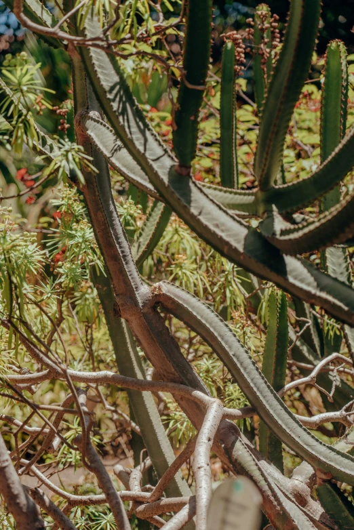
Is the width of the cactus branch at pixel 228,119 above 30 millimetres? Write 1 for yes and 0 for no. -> 1
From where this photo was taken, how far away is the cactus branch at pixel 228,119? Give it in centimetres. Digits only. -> 227.1
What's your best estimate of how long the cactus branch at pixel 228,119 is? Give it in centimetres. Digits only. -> 45.0
